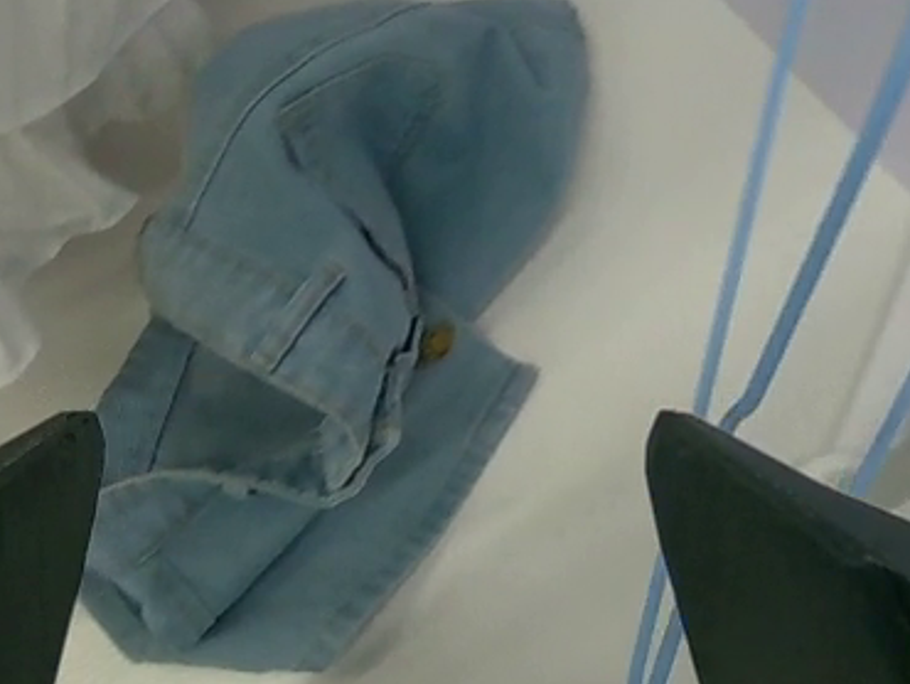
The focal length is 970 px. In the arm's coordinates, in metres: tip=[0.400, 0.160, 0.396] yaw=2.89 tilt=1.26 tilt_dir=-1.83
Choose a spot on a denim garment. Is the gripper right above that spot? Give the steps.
Denim garment: pixel (325, 375)
Where the gripper would land: (376, 627)
Gap right in the image: about -0.021 m
Gap up in the image: about 0.094 m
Image right, in the arm's axes = (cos(yaw), sin(yaw)) = (cos(2.89), sin(2.89)) = (-0.969, 0.249)
Image up, in the arm's axes = (-sin(yaw), cos(yaw)) = (-0.249, -0.969)
Move = gap right * image right + gap up * image up = -0.021 * (-0.969, 0.249) + 0.094 * (-0.249, -0.969) = (-0.003, -0.096) m
Goal = tip + move = (0.400, 0.160) + (-0.003, -0.096) = (0.397, 0.064) m
Distance to move = sqrt((-0.003)^2 + (-0.096)^2) = 0.096 m
Lined up (within 0.02 m)? 0.096 >= 0.02, so no
